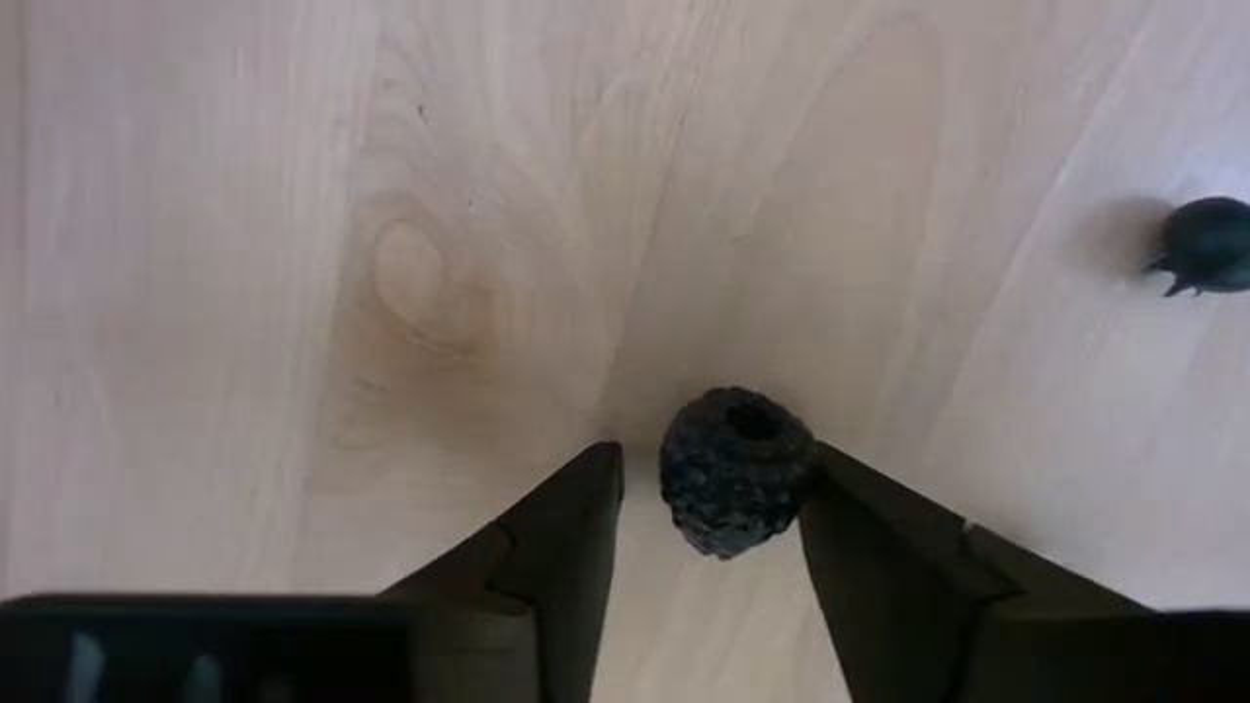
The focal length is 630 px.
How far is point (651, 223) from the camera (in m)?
0.094
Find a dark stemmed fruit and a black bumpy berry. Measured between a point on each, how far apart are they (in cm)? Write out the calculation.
Dark stemmed fruit: pixel (1211, 245), depth ≈ 9.5 cm
Black bumpy berry: pixel (733, 473), depth ≈ 8.5 cm
Gap in the image plane ≈ 8.1 cm
Depth gap = 9.5 - 8.5 = 1.0 cm
Total distance = √(gap in the image plane² + depth gap²) = √(8.1² + 1.0²) = 8.2 cm
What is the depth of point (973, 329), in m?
0.100
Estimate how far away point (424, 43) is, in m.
0.087
